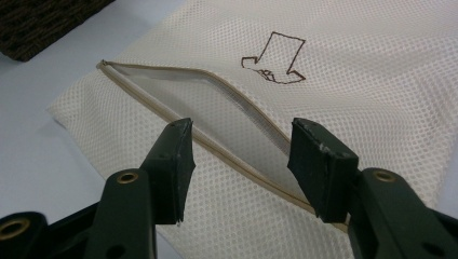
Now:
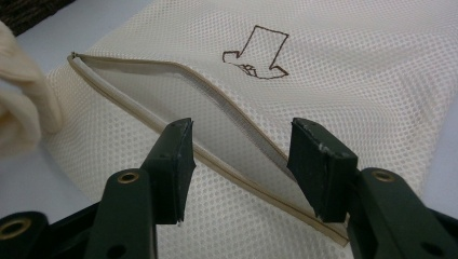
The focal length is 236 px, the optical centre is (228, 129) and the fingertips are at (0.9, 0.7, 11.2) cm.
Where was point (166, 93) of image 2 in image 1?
[194, 98]
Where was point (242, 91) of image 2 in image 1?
[263, 95]
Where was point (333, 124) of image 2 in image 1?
[350, 127]
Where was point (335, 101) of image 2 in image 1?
[352, 105]
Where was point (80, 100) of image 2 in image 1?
[110, 104]
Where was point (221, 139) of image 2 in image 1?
[243, 141]
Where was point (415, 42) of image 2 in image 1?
[432, 46]
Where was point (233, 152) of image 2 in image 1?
[254, 154]
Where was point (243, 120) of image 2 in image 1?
[266, 124]
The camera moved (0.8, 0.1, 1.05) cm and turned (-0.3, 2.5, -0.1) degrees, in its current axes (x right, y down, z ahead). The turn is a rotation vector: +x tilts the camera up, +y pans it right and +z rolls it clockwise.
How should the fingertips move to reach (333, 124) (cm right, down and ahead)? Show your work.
Match in image 1: (350, 127)
Lens distortion: small
Without the rotation = (350, 127) rotated by (0.3, -2.5, 0.1) degrees = (337, 126)
Disparity in x = 337 − 333 = 4 px, too small to triangulate
Estimated depth ≈ 15.9 cm
Right of the camera = (x − centre x) × depth ÷ focal length = (333 − 228) × 15.9 ÷ 236 = 7.1 cm
Down from the camera = (y − centre y) × depth ÷ focal length = (124 − 129) × 15.9 ÷ 236 = -0.3 cm
From the fingertips = (right, down, depth) − fingertips = (7.1, -0.3, 15.9) − (0.9, 0.7, 11.2) = (6.2, -1.0, 4.7) cm
If I closed now, would that point be between the fingertips? no
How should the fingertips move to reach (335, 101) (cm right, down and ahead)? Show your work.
Match in image 1: (352, 105)
Lens distortion: small
Without the rotation = (352, 105) rotated by (0.3, -2.5, 0.1) degrees = (339, 104)
Disparity in x = 339 − 335 = 4 px, too small to triangulate
Estimated depth ≈ 17.4 cm
Right of the camera = (x − centre x) × depth ÷ focal length = (335 − 228) × 17.4 ÷ 236 = 7.9 cm
Down from the camera = (y − centre y) × depth ÷ focal length = (101 − 129) × 17.4 ÷ 236 = -2.1 cm
From the fingertips = (right, down, depth) − fingertips = (7.9, -2.1, 17.4) − (0.9, 0.7, 11.2) = (7.0, -2.8, 6.2) cm
If I closed now, would that point be between the fingertips? no
